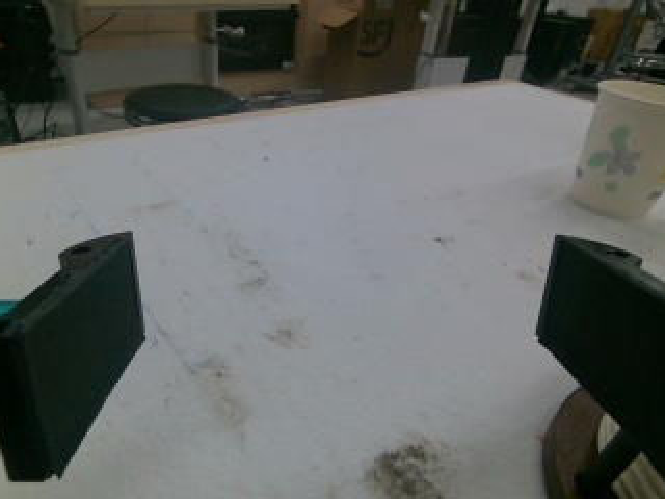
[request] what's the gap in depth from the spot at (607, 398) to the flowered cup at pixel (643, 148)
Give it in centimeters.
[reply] 21.8 centimeters
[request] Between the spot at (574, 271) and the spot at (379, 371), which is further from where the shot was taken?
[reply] The spot at (379, 371)
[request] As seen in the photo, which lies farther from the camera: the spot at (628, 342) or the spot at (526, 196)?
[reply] The spot at (526, 196)
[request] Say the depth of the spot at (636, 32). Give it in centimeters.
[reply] 423.3 centimeters
